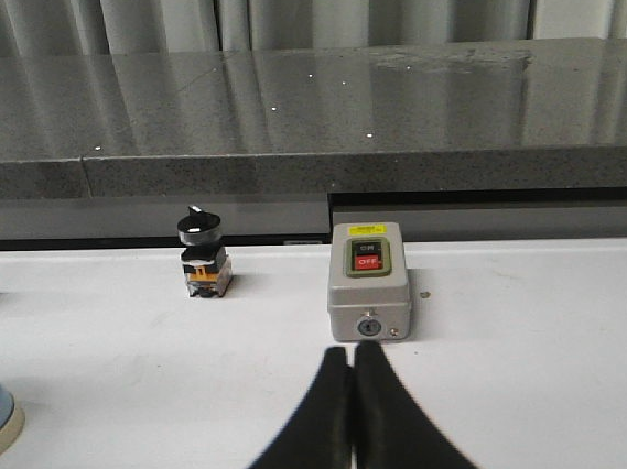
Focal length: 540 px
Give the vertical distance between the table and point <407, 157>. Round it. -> 9 centimetres.
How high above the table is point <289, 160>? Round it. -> 9 centimetres.
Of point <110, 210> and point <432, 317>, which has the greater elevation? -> Point <110, 210>.
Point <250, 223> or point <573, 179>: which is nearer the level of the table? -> Point <250, 223>.
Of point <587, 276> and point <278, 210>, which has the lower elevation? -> Point <587, 276>.
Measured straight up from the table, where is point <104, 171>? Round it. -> 9 centimetres.
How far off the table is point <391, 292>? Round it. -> 4 centimetres.
